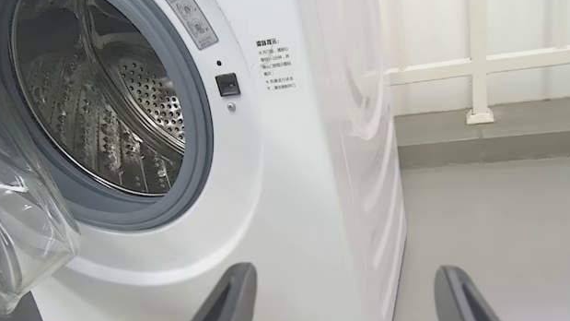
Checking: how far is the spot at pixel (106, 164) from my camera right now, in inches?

23.6 in

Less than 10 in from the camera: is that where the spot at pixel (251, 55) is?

No

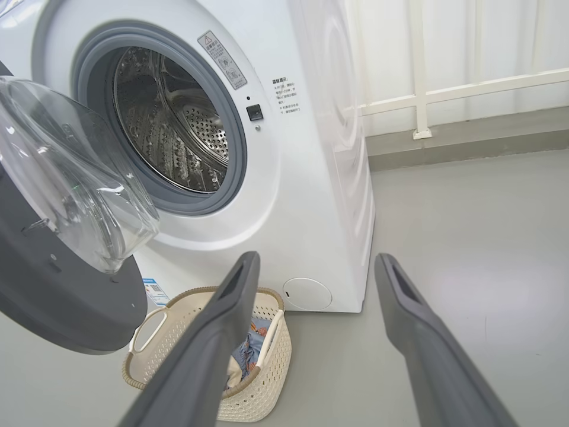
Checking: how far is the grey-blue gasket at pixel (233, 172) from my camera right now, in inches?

19.1 in

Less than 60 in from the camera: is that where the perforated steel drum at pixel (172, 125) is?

Yes

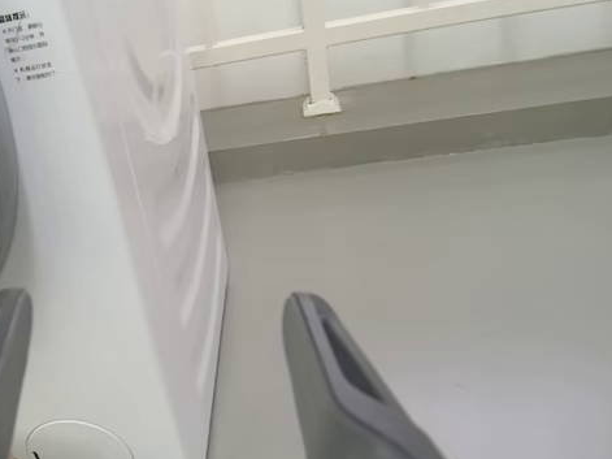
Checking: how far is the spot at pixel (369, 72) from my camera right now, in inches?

50.6 in

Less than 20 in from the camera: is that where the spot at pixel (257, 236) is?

No

